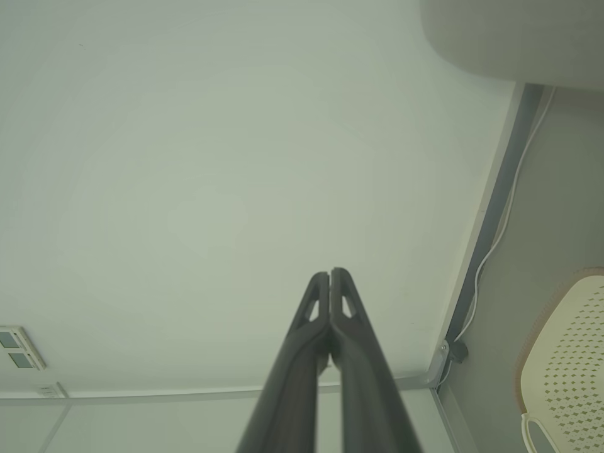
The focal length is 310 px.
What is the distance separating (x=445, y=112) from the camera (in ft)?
2.153

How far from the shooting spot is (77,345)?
2.826 feet

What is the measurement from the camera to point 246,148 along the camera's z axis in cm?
67.1

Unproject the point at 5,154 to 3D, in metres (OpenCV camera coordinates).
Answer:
(-0.584, -0.141, 0.645)

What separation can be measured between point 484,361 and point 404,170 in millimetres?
572

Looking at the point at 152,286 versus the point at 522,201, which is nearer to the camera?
the point at 522,201

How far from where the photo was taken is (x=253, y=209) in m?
0.725

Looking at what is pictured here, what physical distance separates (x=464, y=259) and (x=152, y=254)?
2.586ft

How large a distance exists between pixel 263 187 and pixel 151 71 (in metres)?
0.291

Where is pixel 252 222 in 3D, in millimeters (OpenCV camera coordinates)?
(-115, -9, 737)

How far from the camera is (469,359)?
2.804 ft

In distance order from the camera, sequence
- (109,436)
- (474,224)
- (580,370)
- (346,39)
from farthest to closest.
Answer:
(109,436) > (474,224) > (346,39) > (580,370)

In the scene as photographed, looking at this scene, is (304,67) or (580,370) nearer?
(580,370)

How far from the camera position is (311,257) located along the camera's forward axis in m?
0.780

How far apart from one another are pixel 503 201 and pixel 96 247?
97.3 centimetres

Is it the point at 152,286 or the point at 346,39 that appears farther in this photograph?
the point at 152,286

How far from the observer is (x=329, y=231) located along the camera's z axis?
75.5 cm

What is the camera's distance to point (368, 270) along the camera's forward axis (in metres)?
0.804

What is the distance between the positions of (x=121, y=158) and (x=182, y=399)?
0.766 m

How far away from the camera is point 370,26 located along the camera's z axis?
592 mm

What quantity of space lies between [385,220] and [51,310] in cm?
87.9

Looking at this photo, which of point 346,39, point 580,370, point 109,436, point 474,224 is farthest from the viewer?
point 109,436

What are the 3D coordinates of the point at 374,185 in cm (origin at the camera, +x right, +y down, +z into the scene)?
(16.6, -9.6, 71.3)
